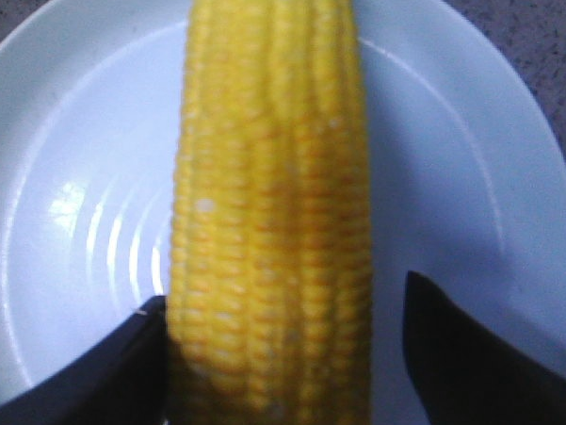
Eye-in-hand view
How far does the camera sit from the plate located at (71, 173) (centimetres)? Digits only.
14.2
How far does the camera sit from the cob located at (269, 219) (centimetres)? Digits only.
9.1
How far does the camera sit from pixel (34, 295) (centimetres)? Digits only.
14.1
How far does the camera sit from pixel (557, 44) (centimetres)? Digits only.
14.8
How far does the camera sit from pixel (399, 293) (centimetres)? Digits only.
14.1
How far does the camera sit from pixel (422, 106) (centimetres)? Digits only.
14.1
